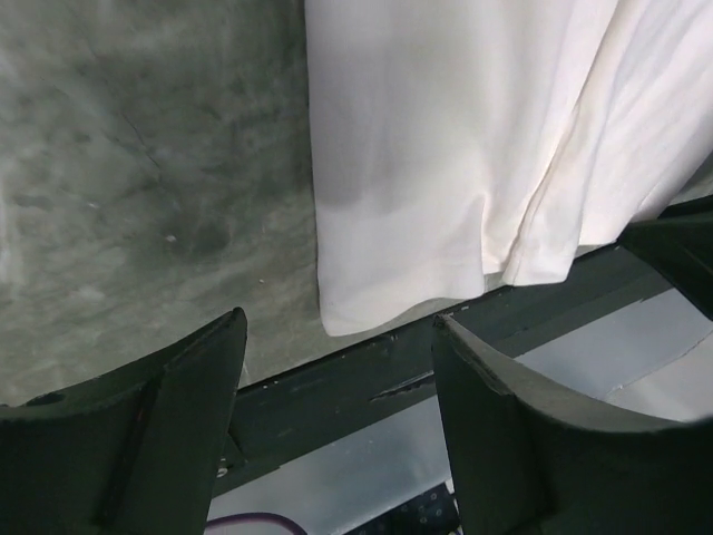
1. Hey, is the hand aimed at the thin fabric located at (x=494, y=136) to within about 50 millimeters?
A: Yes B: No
B: No
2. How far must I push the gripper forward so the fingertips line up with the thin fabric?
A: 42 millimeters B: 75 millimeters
B: 75 millimeters
